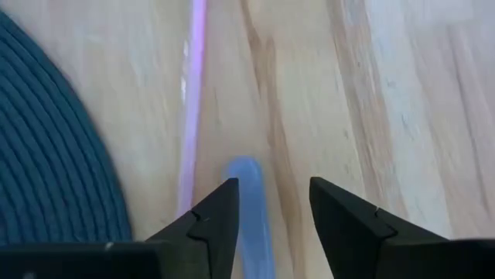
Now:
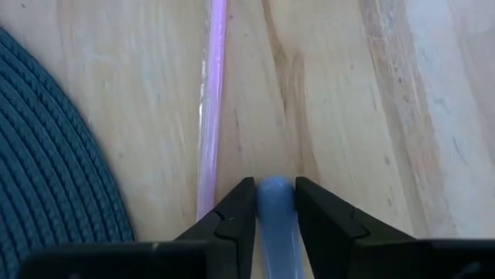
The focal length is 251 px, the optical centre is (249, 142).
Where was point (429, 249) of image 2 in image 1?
on the gripper
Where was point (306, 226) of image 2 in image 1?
on the gripper
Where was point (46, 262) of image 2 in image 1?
on the gripper
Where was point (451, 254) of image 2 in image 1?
on the gripper
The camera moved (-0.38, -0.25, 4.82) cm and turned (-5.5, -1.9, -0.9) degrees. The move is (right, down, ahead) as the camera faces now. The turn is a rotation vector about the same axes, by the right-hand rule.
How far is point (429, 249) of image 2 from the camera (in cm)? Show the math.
Same point in image 1: it moves with the camera, so can't triangulate
Estimated depth: about 3.3 cm
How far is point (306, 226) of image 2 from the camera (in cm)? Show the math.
Same point in image 1: it moves with the camera, so can't triangulate
Estimated depth: about 7.2 cm
